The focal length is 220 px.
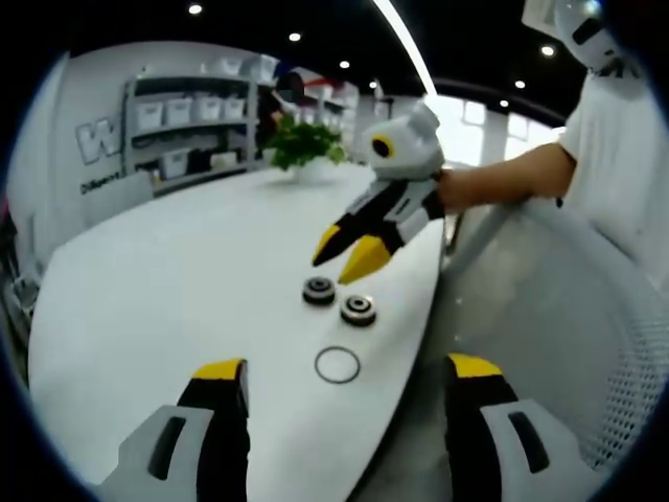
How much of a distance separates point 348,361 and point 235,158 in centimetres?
279.9

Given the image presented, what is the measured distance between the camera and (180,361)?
6.80 inches

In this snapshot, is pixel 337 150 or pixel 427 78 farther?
pixel 427 78

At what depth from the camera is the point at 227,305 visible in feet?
0.850

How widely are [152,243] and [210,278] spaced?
0.922 ft

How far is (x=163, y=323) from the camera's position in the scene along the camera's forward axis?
210 mm

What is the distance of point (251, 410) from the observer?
14.7cm

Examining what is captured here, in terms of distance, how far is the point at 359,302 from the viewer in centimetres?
25.9

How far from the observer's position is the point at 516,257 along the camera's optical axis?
0.707 feet

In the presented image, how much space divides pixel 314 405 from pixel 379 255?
14.3cm

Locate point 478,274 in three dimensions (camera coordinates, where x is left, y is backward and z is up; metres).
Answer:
(-0.201, -0.284, -0.024)

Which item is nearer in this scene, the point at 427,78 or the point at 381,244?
the point at 381,244

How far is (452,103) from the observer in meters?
3.636

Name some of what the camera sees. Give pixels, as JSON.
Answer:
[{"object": "ring", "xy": [337, 364]}]

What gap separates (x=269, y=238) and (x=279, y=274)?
0.436ft

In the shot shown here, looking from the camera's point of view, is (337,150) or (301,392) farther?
(337,150)

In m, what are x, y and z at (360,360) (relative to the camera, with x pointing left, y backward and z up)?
(-0.019, -0.208, -0.103)

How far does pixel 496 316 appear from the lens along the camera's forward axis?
0.676ft
